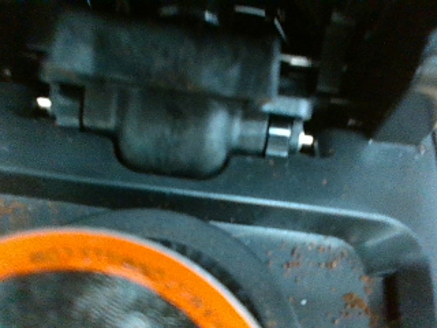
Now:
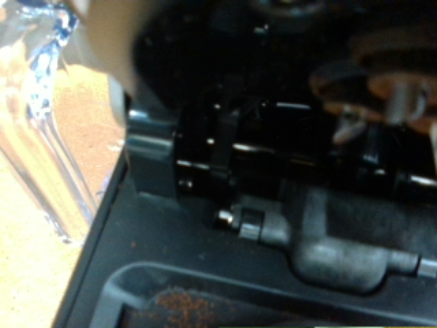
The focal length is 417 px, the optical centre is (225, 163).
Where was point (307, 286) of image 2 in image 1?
[135, 173]
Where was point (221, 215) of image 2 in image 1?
[40, 103]
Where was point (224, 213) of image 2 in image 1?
[43, 101]
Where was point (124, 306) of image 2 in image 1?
out of view
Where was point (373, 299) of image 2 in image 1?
[212, 182]
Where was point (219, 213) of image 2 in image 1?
[36, 102]
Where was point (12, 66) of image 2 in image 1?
out of view
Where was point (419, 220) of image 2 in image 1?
[213, 51]
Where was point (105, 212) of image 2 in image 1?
out of view
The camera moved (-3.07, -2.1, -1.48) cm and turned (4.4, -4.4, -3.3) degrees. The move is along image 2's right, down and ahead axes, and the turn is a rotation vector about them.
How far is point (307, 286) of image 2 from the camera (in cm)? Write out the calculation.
Match in image 1: (135, 173)
Lens distortion: small
Without the rotation = (135, 173) rotated by (-4.4, 4.4, 3.3) degrees = (166, 201)
Parallax in x = 166 - 307 = -141 px
Pixels from centre = 166 - 225 = -59 px
Depth = (focal length * move right - pixels from centre * move ahead) / parallax = (417 * (-3.07) - (-59) * (-1.48)) / (-141) = (-1280.19 - 87.32) / (-141) = -1367.51 / (-141) = 9.7 cm
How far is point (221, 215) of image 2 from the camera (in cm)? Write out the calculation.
Match in image 1: (40, 103)
Lens distortion: small
Without the rotation = (40, 103) rotated by (-4.4, 4.4, 3.3) degrees = (81, 127)
Parallax in x = 81 - 221 = -140 px
Pixels from centre = 81 - 225 = -144 px
Depth = (focal length * move right - pixels from centre * move ahead) / parallax = (417 * (-3.07) - (-144) * (-1.48)) / (-140) = (-1280.19 - 213.12) / (-140) = -1493.31 / (-140) = 10.7 cm
